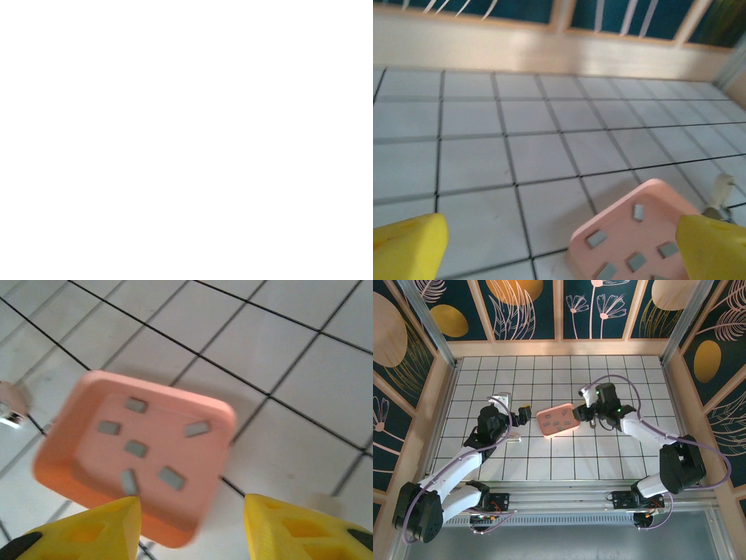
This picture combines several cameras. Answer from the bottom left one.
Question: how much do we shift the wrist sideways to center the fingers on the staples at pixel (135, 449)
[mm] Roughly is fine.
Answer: left: 58 mm

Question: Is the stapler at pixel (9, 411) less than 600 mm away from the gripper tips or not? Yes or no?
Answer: yes

